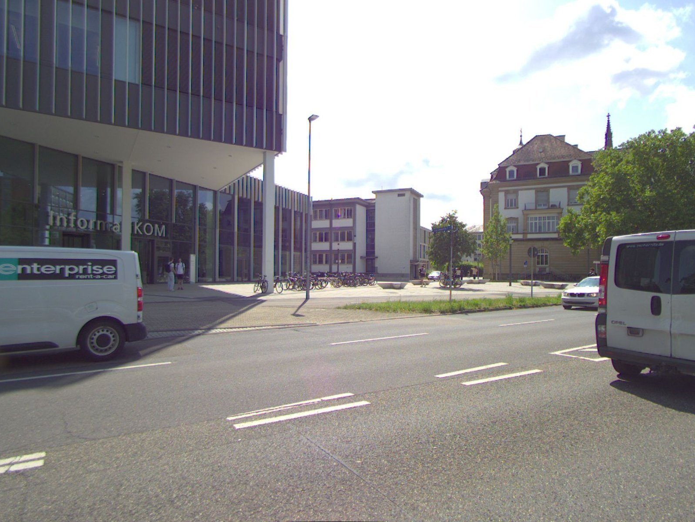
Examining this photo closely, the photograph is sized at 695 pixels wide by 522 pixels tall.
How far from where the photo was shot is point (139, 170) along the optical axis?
30.7 meters

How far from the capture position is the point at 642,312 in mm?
5247

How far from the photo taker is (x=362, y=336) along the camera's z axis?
9.47 meters

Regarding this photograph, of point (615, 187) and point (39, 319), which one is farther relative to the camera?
point (615, 187)

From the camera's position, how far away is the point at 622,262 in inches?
239

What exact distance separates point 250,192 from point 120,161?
50.4ft

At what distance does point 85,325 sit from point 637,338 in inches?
316

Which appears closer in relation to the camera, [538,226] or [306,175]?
[306,175]

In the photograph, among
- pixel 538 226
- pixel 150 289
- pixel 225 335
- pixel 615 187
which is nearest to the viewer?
pixel 150 289

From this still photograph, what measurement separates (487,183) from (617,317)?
67980 millimetres

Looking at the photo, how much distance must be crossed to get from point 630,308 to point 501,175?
68.4 meters

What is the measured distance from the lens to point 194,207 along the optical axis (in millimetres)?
35142

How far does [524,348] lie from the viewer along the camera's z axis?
25.2 ft

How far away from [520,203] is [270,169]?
5285 cm

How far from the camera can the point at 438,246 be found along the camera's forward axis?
34685 mm

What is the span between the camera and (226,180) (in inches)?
1351

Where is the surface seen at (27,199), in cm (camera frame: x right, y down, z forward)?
(-1810, -337, 2378)

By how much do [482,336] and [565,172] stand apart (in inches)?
2556

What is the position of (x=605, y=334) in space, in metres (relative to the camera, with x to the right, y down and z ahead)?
(3.34, 0.91, 5.62)

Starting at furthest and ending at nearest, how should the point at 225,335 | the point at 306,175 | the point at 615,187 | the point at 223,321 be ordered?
1. the point at 615,187
2. the point at 306,175
3. the point at 223,321
4. the point at 225,335

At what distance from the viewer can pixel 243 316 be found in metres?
13.0

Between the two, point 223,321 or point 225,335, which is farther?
point 223,321

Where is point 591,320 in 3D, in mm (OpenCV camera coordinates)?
(3244, 762, 5772)
